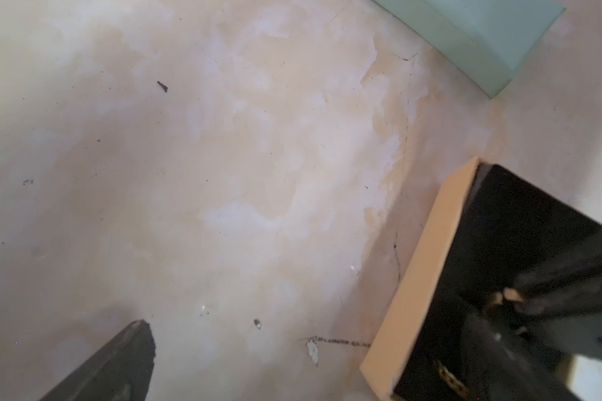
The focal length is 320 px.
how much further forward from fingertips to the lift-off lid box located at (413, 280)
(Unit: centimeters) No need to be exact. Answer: 2 centimeters.
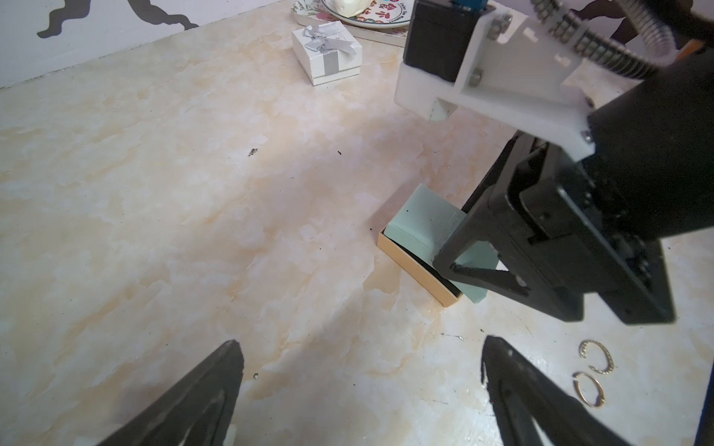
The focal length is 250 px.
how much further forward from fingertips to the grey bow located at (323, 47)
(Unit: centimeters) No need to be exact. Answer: 32 centimeters.
